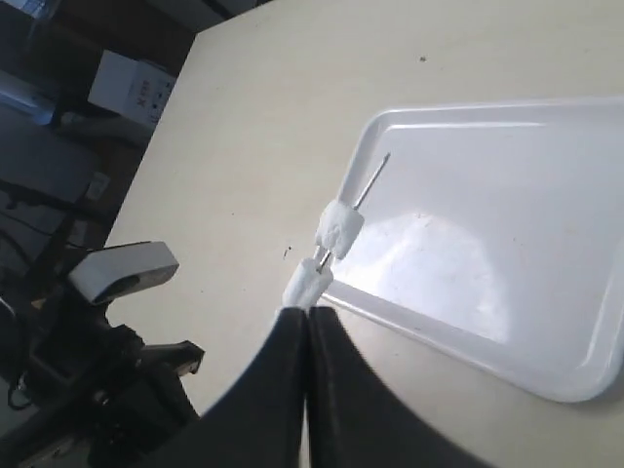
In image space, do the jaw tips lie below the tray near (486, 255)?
Yes.

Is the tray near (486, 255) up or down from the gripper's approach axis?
Down.

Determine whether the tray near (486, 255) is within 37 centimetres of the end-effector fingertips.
Yes.

